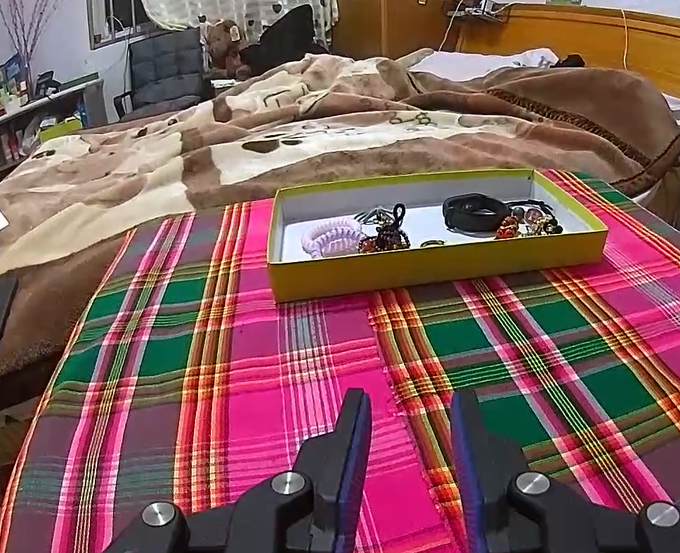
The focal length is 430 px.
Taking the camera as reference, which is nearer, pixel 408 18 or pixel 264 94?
pixel 264 94

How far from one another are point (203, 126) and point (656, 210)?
44.38 inches

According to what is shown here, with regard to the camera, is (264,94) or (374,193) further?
(264,94)

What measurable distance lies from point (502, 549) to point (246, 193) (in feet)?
2.197

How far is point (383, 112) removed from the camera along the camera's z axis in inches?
41.54

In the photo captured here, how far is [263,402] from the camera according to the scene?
0.240 meters

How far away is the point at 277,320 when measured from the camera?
0.306 m

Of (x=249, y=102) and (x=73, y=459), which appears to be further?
(x=249, y=102)

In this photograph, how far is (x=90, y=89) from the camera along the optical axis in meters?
1.972

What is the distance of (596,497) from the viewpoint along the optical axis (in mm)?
158

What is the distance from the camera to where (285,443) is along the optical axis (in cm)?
21.5

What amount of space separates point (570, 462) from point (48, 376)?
0.537 m

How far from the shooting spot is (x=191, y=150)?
90.2 centimetres

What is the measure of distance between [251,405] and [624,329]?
0.828 feet

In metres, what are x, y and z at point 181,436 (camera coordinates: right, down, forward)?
(-0.092, 0.088, 0.221)

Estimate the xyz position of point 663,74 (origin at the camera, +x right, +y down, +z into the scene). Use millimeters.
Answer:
(991, -667, 973)

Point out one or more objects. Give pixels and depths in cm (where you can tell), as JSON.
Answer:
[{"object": "pink coil tie", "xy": [331, 239]}, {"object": "plaid tablecloth", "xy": [278, 359], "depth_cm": 27.0}]

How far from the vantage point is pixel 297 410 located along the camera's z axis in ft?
0.762
